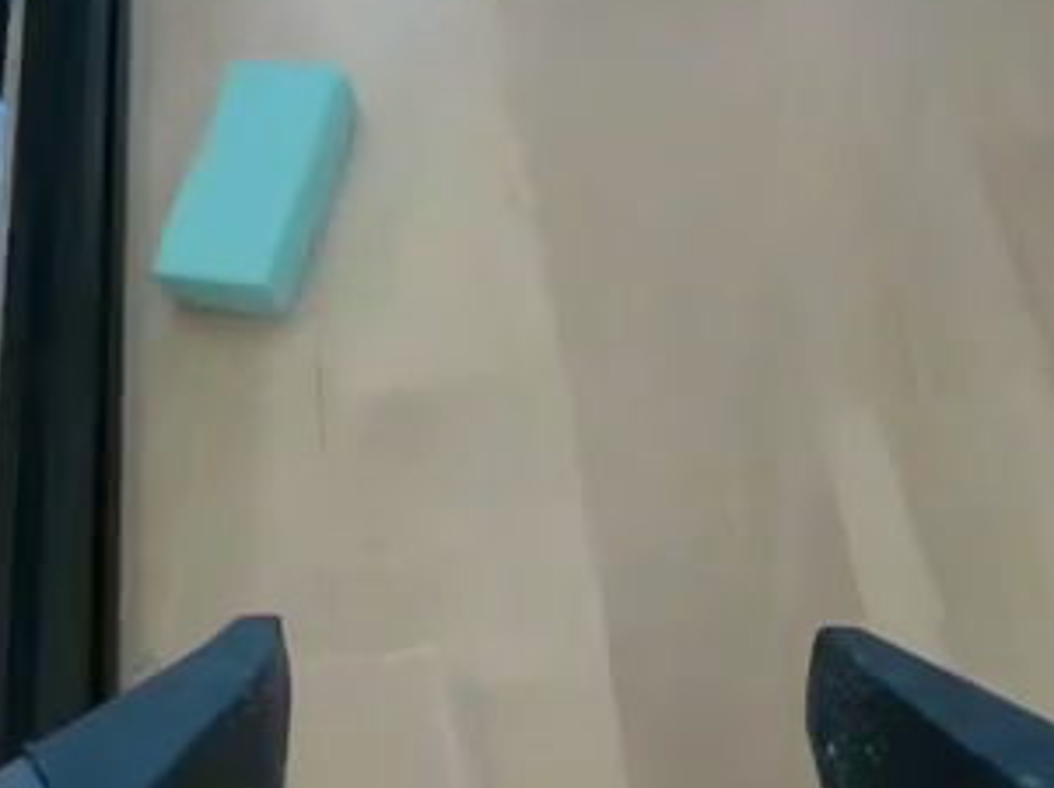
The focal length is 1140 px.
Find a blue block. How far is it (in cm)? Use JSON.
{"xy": [250, 208], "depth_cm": 25.0}
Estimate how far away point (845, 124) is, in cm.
24.8
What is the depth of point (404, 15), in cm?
28.6
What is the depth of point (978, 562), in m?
0.204
